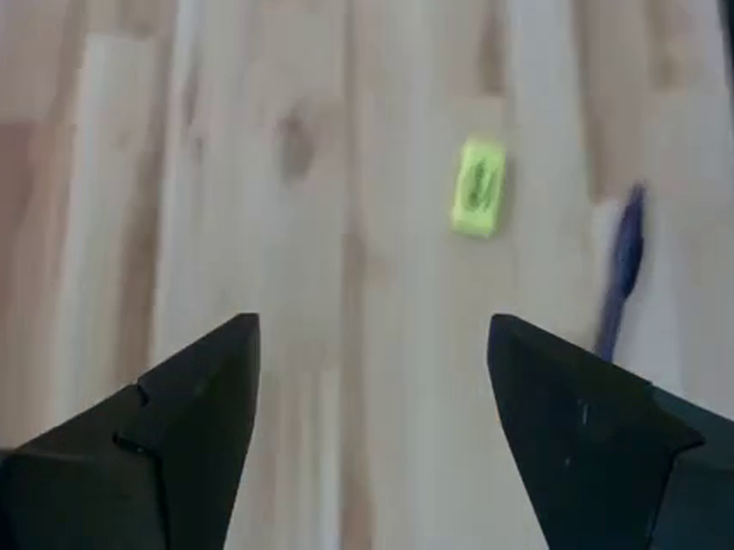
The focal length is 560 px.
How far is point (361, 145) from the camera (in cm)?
28.9
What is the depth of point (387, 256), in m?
0.279
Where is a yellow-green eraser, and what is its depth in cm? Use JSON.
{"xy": [480, 186], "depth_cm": 28.7}
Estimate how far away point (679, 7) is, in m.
0.327
